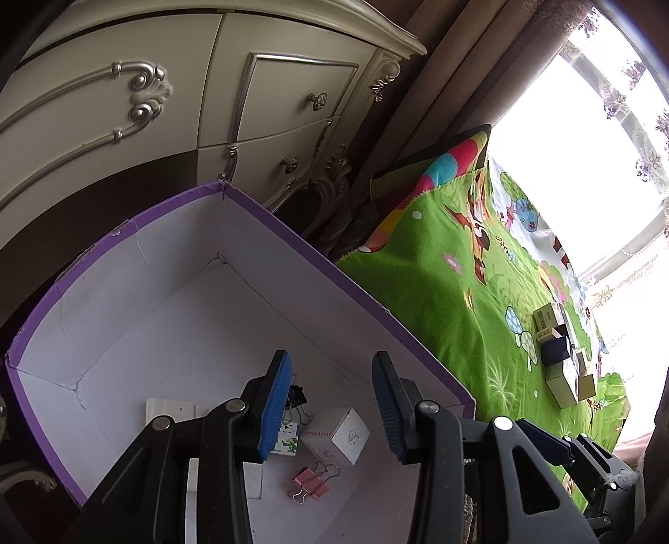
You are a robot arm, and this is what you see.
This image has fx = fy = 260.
Q: Depth reading at point (408, 73)?
a) 32.6 centimetres
b) 21.6 centimetres
A: a) 32.6 centimetres
Q: The black binder clip located at (297, 395) and the purple box located at (292, 238): which of them is farther from the lens?
a) the black binder clip
b) the purple box
A: a) the black binder clip
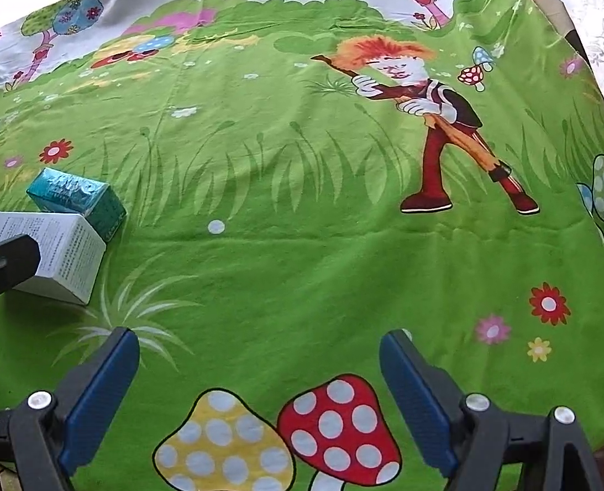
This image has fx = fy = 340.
Q: Depth reading at the white box located at (61, 257)?
a) 26.7 centimetres
b) 7.5 centimetres
c) 50.2 centimetres
d) 14.2 centimetres
A: d) 14.2 centimetres
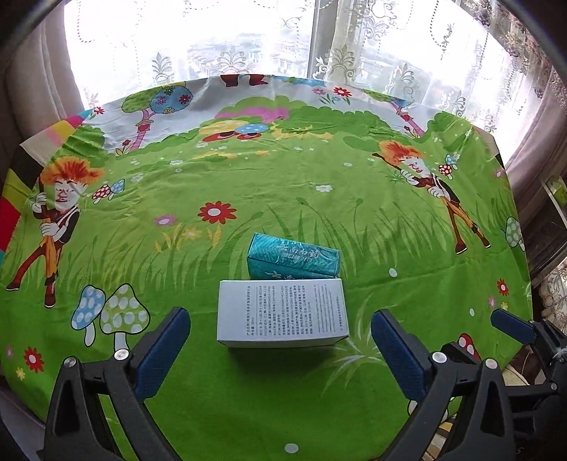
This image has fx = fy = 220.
Q: Depth reading at point (141, 233)?
a) 41.9 centimetres
b) 19.9 centimetres
c) 186.7 centimetres
d) 88.4 centimetres
A: b) 19.9 centimetres
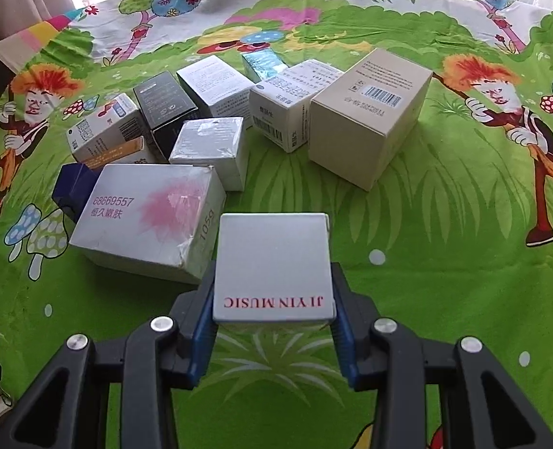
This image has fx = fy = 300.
Q: Depth reading at the pink blotch located at (148, 218)?
a) 5.3 centimetres
b) 9.0 centimetres
c) 15.3 centimetres
A: c) 15.3 centimetres
